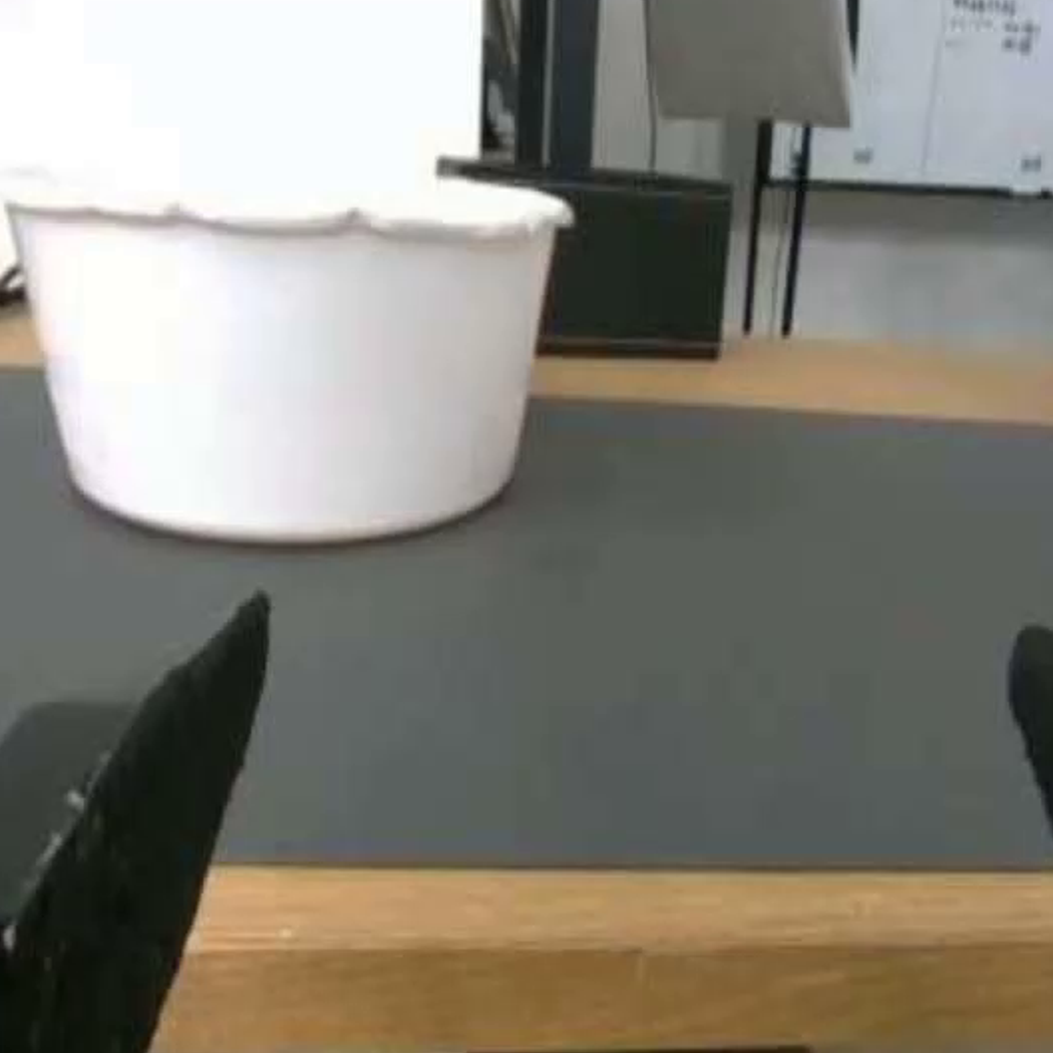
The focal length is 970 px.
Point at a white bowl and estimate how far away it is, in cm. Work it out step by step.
Pixel: (274, 367)
Opposite edges: (45, 354), (530, 364)
Size in pixels = sqrt((530 - 45)**2 + (364 - 354)**2) = 485 px
True size ~ 18.6 cm
Depth = focal length * true size / size in pixels = 970 * 18.6 / 485 = 37.2 cm
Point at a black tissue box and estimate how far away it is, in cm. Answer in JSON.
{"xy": [639, 268], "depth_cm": 69.1}
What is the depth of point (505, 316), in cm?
38.4
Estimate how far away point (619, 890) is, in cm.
23.1
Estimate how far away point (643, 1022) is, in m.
0.221
